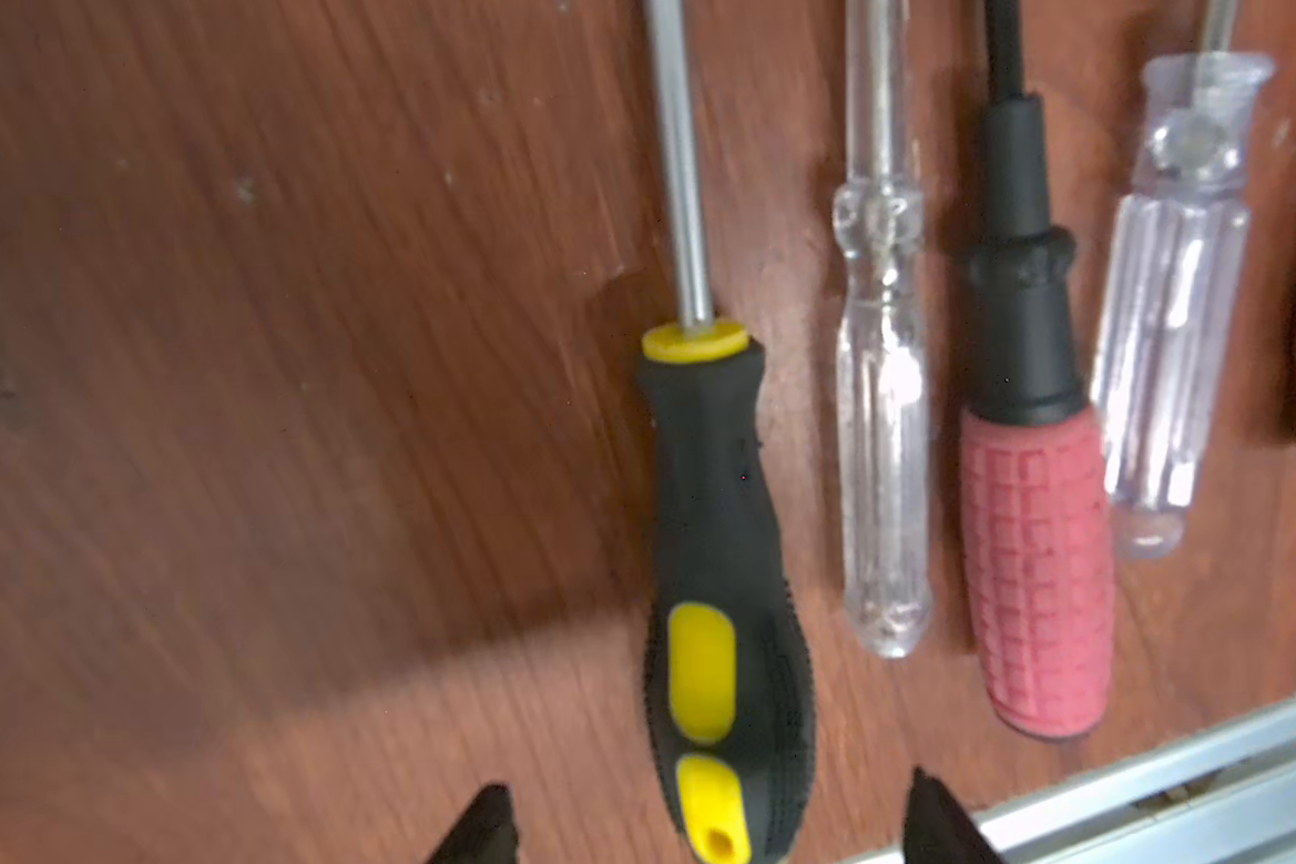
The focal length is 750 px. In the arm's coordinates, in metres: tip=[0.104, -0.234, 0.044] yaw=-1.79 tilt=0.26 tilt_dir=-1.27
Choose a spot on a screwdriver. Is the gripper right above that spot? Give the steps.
Screwdriver: pixel (728, 680)
Where the gripper would land: (702, 722)
Error right in the image ≈ 0.004 m
Error up in the image ≈ 0.006 m
Image right, in the arm's axes = (cos(yaw), sin(yaw)) = (cos(-1.79), sin(-1.79)) = (-0.217, -0.976)
Image up, in the arm's axes = (-sin(yaw), cos(yaw)) = (0.976, -0.217)
Move = error right · image right + error up · image up = 0.004 · (-0.217, -0.976) + 0.006 · (0.976, -0.217) = (0.005, -0.005) m
New position = tip + move = (0.104, -0.234) + (0.005, -0.005) = (0.109, -0.239) m
Distance to move = √(0.005² + (-0.005)²) = 0.007 m
Lined up (within 0.02 m)? 0.007 < 0.02, so yes
